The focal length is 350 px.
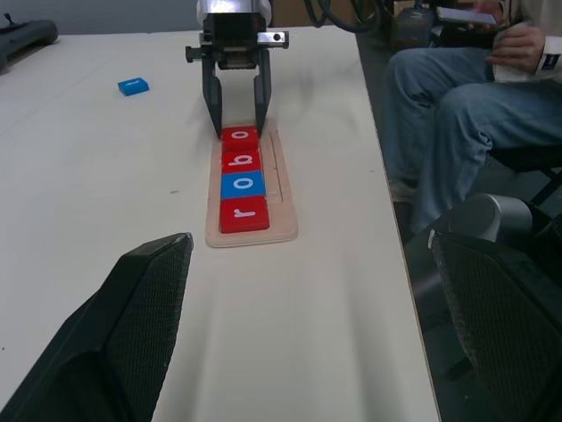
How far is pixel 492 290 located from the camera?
0.242ft

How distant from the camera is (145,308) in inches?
2.79

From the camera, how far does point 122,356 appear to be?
2.45 inches

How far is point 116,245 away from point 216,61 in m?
0.186

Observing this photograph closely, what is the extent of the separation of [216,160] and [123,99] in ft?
0.626

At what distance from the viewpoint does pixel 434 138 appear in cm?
92.3

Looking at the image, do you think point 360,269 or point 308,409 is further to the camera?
point 360,269

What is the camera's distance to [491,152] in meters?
0.908

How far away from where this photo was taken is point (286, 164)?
290 millimetres

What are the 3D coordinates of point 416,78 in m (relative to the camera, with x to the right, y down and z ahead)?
(0.370, -0.362, 0.961)

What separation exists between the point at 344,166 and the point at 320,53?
0.290 metres

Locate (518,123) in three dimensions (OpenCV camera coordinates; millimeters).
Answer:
(595, -219, 874)

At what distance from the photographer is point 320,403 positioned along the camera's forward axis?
155 mm

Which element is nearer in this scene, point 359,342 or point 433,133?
point 359,342

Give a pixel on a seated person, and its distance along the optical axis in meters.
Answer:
(470, 76), 0.947 meters

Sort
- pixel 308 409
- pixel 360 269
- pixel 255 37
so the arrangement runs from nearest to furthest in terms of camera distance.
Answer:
pixel 308 409, pixel 360 269, pixel 255 37

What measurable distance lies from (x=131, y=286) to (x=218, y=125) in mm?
279

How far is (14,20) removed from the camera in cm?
65.6
